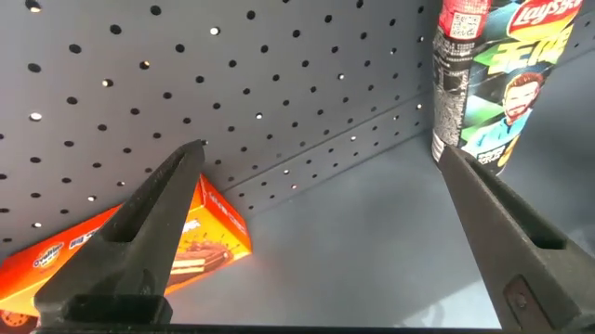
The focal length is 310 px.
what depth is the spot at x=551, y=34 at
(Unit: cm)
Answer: Around 19.1 cm.
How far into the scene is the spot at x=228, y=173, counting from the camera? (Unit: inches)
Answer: Around 10.8 in.
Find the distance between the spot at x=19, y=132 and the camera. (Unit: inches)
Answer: Around 7.3 in.
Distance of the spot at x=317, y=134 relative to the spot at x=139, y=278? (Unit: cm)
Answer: Around 22.5 cm.
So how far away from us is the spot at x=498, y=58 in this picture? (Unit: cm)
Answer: Around 20.0 cm.
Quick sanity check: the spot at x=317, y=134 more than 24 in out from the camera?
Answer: No.
